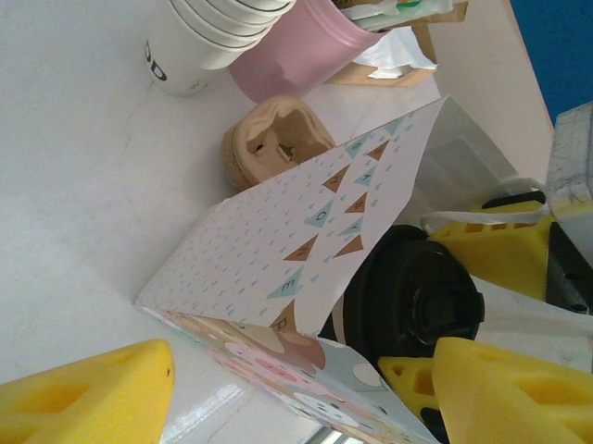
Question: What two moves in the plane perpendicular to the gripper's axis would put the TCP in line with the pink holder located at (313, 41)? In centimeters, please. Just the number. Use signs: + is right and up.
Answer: +1.1, +7.7

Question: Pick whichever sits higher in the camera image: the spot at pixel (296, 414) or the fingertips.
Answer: the fingertips

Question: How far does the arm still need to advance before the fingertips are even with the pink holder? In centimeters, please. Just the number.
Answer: 29.4

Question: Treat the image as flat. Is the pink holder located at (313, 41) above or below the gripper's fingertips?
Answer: above

